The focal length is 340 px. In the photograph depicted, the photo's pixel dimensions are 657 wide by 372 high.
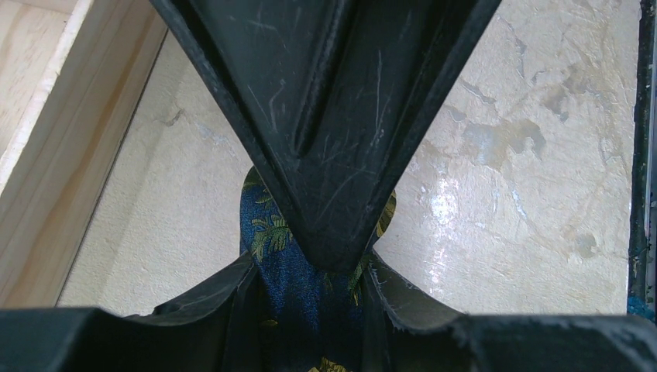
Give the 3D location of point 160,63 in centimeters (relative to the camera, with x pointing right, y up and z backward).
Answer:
(-9.8, 7.0, -18.9)

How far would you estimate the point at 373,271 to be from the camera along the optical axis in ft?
0.325

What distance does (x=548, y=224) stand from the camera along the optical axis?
0.178 meters

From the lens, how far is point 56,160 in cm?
14.0

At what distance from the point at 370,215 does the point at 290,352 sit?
0.054 metres

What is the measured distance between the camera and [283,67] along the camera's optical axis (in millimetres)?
71

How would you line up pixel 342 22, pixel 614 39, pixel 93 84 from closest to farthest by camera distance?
pixel 342 22 → pixel 93 84 → pixel 614 39

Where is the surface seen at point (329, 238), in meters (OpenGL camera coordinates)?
(-0.001, -0.013, -0.087)

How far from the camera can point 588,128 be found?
191 millimetres

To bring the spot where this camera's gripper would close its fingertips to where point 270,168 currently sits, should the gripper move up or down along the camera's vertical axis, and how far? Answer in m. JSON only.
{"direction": "up", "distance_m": 0.029}

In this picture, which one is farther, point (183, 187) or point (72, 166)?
point (183, 187)

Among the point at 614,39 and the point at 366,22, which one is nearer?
the point at 366,22

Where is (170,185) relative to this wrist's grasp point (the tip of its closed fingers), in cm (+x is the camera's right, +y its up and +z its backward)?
(-7.8, 2.5, -2.6)

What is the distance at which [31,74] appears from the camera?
180 millimetres

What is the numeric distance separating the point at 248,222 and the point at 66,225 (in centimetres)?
10.6

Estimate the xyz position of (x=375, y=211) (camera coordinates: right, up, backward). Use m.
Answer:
(0.011, -0.006, -0.085)

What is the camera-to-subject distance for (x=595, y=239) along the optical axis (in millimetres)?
177

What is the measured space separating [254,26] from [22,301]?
0.158 metres

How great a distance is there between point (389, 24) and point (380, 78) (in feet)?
0.034

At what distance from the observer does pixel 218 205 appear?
6.82 inches

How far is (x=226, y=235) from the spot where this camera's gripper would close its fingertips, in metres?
0.052

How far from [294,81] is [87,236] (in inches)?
6.20

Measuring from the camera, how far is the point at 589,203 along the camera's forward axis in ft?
0.595

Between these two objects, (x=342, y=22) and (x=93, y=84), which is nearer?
(x=342, y=22)

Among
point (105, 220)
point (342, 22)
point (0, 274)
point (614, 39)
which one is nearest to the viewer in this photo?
point (342, 22)

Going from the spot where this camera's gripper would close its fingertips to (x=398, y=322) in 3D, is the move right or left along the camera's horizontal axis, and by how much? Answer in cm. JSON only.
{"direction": "right", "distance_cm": 1.9}

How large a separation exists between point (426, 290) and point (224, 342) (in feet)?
0.406
